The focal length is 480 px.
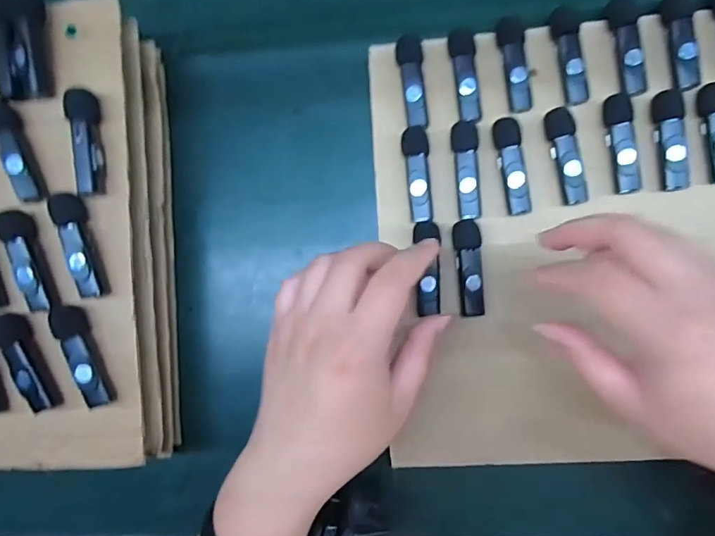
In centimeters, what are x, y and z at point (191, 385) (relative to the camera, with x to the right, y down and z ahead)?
(-12.5, 8.9, 36.2)

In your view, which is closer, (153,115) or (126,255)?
(126,255)

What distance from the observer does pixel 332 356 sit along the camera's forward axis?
23.3 centimetres

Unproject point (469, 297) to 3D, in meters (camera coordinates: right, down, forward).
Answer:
(0.075, 0.020, 0.323)

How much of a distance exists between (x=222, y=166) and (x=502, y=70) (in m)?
0.212

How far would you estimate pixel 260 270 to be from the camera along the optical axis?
1.166 feet

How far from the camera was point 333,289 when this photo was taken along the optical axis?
24.9 centimetres

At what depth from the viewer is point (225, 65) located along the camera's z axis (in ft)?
1.178

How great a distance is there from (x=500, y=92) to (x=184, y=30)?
0.238 metres

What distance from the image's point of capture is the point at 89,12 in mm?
300

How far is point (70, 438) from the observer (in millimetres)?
304

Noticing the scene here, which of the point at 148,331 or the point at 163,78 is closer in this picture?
the point at 148,331

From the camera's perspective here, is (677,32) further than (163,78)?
No

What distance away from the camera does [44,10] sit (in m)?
0.295

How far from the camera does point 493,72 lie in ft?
1.084

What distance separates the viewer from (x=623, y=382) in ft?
0.739

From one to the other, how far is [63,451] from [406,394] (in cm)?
22.4

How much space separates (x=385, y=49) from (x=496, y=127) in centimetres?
9.6

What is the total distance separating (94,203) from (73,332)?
8.0 cm

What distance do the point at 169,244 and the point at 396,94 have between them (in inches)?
7.70

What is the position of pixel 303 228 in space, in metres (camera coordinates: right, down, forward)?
(-0.039, -0.029, 0.351)
